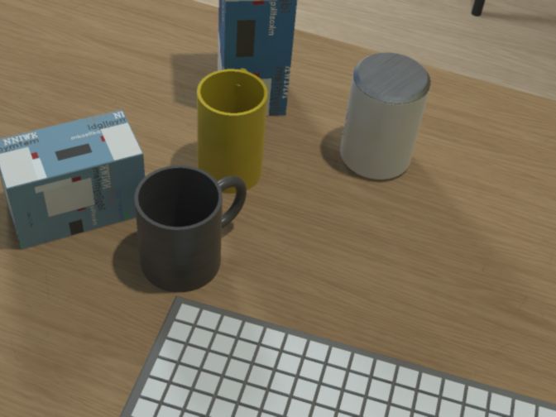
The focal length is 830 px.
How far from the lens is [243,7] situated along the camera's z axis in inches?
31.26

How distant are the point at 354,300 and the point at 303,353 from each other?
0.083 metres

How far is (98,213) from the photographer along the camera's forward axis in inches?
30.25

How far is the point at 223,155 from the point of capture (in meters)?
0.785

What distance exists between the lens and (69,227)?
2.513 ft

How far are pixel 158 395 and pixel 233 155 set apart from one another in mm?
243

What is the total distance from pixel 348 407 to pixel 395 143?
0.894 ft

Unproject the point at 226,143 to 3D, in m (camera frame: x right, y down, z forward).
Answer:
(-0.048, -0.060, 0.774)

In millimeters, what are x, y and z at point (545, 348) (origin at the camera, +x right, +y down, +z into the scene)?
(232, 122, 728)

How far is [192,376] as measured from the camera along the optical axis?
0.667 metres

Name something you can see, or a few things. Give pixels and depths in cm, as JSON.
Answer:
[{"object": "can", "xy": [384, 115], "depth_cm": 78.1}, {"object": "box", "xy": [70, 177], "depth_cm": 72.2}, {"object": "mug", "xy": [232, 132], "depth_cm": 76.3}]

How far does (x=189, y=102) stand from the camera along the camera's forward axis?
35.85 inches

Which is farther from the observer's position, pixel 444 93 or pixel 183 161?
pixel 444 93

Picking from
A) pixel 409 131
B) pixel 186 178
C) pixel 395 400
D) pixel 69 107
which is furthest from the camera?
pixel 69 107

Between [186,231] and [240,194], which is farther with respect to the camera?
[240,194]

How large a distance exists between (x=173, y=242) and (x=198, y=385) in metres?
0.119

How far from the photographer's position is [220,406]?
0.651 metres

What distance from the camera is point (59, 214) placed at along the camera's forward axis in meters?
0.749
